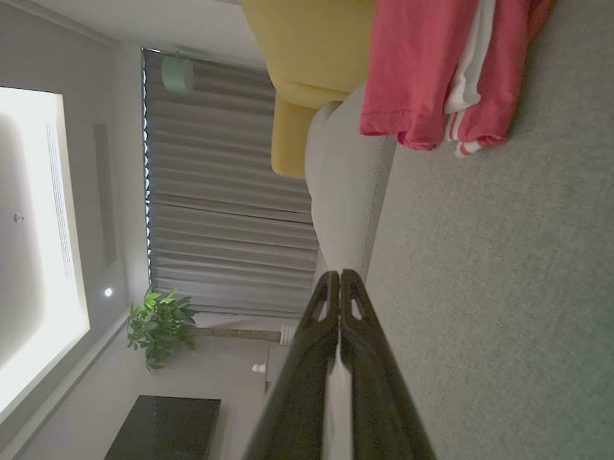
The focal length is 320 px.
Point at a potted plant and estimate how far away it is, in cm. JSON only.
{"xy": [161, 323], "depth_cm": 316.4}
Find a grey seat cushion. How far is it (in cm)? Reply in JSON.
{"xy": [556, 275], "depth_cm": 13.2}
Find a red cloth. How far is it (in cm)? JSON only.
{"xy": [420, 29], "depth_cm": 20.5}
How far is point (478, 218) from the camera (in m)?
0.185
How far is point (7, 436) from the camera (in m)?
2.160
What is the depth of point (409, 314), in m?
0.254
